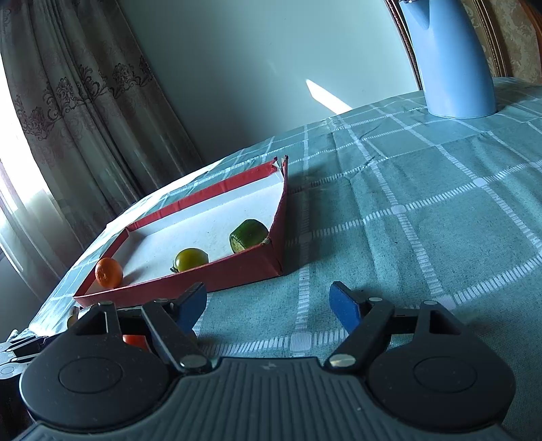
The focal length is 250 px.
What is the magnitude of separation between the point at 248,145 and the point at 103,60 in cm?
94.9

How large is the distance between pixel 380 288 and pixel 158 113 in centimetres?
144.5

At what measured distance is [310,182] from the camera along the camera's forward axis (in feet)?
1.048

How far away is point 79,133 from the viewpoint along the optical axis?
0.791 metres

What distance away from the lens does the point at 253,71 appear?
1.015 m

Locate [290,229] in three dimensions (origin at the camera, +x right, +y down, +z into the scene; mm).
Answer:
(22, 3, 251)

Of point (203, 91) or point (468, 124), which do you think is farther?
point (203, 91)

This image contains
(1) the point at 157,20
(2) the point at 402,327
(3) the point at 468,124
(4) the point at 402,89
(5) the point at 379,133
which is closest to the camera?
(2) the point at 402,327

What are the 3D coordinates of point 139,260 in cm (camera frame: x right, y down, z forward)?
(-19.9, 5.3, 35.4)

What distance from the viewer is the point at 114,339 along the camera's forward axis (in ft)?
0.192

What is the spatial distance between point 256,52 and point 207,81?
30.8 centimetres

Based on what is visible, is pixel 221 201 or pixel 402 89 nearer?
pixel 221 201

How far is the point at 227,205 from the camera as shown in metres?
0.366

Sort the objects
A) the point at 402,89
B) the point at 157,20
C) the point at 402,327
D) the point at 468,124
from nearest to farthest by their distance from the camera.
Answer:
the point at 402,327
the point at 468,124
the point at 402,89
the point at 157,20

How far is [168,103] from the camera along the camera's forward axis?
4.130 ft

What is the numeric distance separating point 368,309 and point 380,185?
0.182 m

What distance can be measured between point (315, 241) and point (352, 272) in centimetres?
5.5

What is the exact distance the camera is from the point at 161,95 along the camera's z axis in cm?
122.4

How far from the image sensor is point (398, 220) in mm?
190

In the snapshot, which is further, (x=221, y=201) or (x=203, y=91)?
(x=203, y=91)

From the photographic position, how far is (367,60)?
0.795m

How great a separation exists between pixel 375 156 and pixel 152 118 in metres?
1.255

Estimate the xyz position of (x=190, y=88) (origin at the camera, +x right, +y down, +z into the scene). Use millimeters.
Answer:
(-415, -734, 1174)
